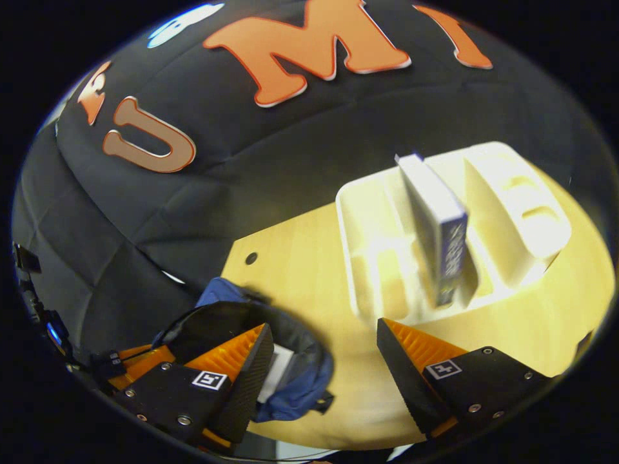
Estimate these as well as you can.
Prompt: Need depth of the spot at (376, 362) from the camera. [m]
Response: 0.265 m, roughly.

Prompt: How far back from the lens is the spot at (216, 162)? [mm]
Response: Approximately 474 mm.

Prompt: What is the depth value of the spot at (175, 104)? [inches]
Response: About 12.2 in.

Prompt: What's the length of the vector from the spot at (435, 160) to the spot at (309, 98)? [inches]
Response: It's about 11.3 in.

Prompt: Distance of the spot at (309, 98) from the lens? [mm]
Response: I'd say 352 mm.

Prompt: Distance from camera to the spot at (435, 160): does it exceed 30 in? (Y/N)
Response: N.

